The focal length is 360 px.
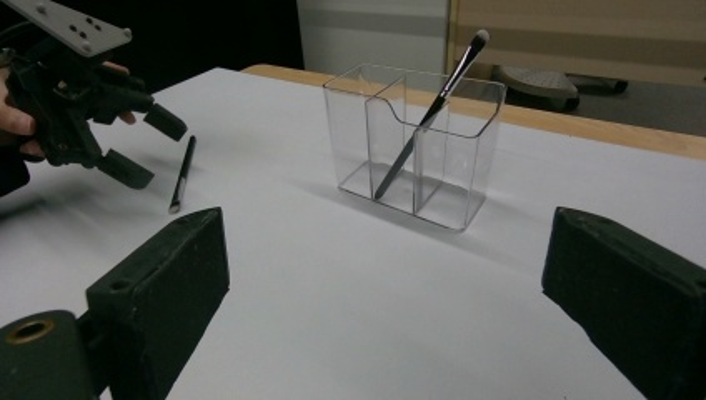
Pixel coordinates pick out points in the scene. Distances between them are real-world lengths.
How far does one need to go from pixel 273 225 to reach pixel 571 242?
258mm

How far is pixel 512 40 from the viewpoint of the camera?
1.326 m

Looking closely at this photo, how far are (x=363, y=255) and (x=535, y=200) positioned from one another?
0.517 feet

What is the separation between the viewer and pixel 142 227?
1.067ft

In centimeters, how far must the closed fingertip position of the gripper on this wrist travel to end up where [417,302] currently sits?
14.4

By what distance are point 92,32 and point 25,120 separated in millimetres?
89

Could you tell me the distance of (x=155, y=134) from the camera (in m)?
0.479

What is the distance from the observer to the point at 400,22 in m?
1.499

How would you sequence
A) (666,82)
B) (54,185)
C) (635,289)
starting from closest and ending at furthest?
(635,289), (54,185), (666,82)

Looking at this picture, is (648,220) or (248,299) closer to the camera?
(248,299)

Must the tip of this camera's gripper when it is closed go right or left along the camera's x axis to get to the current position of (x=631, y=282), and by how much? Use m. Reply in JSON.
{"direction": "right", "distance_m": 0.045}

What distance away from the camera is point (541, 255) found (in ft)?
0.853

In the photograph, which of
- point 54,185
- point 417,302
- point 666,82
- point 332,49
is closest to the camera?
point 417,302

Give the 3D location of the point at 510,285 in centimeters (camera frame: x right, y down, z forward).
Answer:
(10.6, 5.8, 24.2)

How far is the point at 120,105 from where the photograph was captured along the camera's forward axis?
350 mm

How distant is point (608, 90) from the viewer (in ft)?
5.981

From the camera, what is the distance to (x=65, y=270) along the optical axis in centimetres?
29.0

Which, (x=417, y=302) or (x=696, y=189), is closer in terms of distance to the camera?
(x=417, y=302)

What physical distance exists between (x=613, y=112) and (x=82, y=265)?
6.619ft

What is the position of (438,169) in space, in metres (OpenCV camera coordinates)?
(0.063, -0.022, 0.262)

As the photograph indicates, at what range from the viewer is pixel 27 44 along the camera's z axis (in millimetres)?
278

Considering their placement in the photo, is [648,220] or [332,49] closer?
[648,220]

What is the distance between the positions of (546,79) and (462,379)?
75.41 inches

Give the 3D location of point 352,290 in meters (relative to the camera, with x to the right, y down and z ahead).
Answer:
(0.000, 0.063, 0.251)

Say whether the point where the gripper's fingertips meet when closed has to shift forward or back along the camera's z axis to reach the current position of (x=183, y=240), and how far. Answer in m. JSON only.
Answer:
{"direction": "back", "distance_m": 0.038}

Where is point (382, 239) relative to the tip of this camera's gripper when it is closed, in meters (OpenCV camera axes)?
(0.015, 0.025, 0.175)

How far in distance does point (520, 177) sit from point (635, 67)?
119.8 cm
